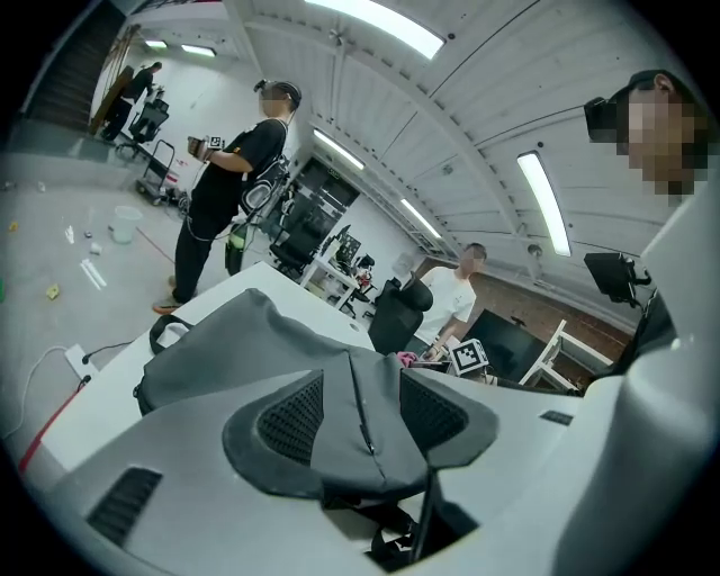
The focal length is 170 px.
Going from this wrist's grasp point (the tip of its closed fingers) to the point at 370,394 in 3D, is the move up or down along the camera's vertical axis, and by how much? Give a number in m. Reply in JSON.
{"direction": "down", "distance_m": 0.130}

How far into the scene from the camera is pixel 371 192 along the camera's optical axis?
176.54 inches

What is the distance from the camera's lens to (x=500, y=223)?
2248mm

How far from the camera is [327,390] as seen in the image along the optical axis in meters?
0.235

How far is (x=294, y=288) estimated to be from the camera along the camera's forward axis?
71.3cm

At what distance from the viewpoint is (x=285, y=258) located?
7.301 ft

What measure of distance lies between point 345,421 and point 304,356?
13.3 centimetres

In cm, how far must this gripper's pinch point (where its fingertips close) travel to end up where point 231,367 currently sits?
16.3

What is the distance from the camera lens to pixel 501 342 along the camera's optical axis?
203.6 cm

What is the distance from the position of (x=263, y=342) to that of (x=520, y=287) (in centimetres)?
386.7

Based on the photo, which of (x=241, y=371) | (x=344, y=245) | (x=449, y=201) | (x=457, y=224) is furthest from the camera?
(x=457, y=224)

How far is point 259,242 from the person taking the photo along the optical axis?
10.927ft

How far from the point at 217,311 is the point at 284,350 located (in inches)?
4.84

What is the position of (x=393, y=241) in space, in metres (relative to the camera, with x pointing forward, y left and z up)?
(5.050, -0.952, 1.403)

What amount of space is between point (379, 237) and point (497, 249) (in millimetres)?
3138

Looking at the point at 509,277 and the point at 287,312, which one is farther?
the point at 509,277

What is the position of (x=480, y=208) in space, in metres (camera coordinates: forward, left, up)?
(2.336, -1.965, 1.301)

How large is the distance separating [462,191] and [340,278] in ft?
7.918

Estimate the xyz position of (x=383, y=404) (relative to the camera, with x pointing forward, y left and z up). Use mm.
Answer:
(253, -35, -198)

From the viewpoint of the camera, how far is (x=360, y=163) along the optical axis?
2.818 meters

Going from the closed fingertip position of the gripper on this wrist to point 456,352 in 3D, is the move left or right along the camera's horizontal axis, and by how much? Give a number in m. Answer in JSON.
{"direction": "right", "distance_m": 0.209}

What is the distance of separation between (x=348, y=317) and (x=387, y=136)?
9.999 feet

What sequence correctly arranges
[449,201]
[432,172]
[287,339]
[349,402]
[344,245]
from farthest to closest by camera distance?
[449,201]
[432,172]
[344,245]
[287,339]
[349,402]

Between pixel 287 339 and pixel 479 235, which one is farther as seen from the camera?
pixel 479 235

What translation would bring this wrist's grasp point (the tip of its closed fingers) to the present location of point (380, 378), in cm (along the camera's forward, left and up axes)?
(21.1, -3.0, -13.3)

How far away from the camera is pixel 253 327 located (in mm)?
241
